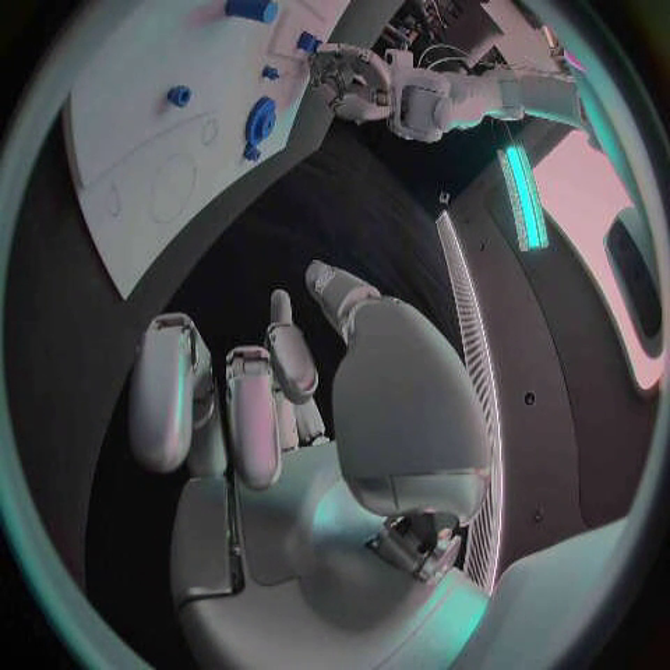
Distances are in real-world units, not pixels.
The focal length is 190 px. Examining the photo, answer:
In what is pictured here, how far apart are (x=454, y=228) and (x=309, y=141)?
3094 mm

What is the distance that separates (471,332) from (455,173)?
7.516ft

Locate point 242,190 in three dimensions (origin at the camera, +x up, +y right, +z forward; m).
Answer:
(0.217, -0.165, 0.289)

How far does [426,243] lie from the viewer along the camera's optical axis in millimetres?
2173

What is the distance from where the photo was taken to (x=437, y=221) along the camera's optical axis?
302.8cm

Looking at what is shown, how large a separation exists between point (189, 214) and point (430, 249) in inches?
105.61

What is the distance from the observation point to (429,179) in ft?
8.344

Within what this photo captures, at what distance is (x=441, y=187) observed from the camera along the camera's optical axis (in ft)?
8.438

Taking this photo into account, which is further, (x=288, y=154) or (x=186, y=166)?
(x=288, y=154)

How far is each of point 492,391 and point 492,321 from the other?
0.607 m

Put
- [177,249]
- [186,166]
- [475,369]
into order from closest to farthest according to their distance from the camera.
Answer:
[186,166] < [177,249] < [475,369]

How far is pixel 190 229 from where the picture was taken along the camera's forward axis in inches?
7.90

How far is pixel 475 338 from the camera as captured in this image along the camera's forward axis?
1.720 meters

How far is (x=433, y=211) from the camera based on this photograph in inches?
115.11

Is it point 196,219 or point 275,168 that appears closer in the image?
point 196,219

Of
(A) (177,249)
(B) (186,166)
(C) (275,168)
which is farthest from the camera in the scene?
(C) (275,168)

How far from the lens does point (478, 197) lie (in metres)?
2.065

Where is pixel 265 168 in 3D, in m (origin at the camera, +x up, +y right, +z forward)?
(0.284, -0.137, 0.326)

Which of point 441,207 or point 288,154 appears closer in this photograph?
point 288,154

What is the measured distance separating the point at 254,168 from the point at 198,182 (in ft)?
0.525

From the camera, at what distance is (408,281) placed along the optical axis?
60.32 inches

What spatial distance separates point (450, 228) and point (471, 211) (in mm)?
465

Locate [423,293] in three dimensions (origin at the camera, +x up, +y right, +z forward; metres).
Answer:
(0.314, 0.891, 1.647)
